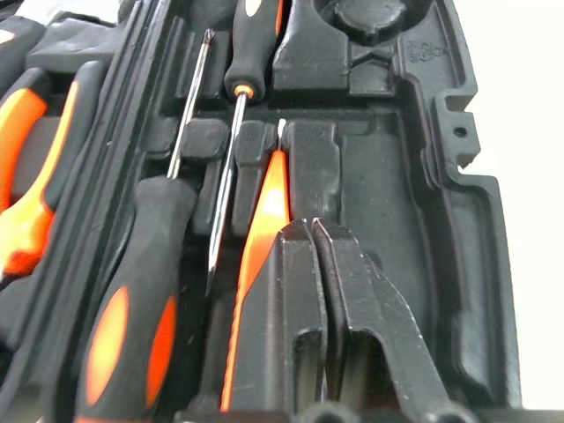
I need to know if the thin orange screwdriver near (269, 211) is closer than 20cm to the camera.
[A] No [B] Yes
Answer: [B] Yes
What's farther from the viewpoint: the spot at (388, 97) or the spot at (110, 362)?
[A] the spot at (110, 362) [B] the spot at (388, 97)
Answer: [B] the spot at (388, 97)
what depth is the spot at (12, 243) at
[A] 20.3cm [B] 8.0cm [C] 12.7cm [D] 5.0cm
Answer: [C] 12.7cm
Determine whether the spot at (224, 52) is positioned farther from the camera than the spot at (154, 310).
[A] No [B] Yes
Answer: [B] Yes
